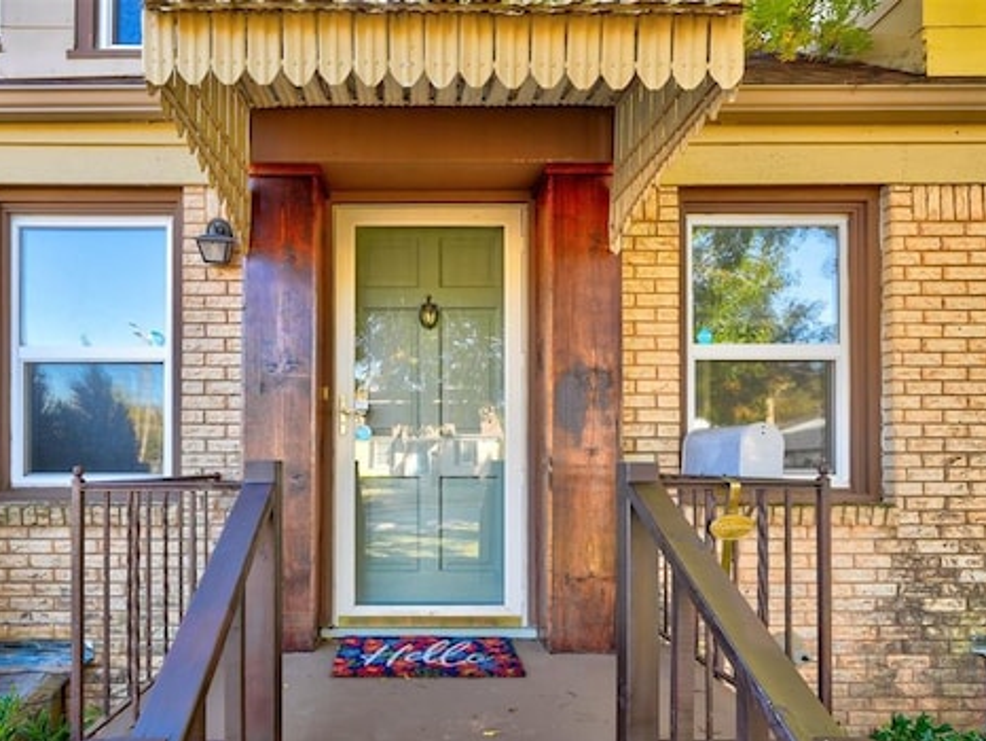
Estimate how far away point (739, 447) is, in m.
2.862
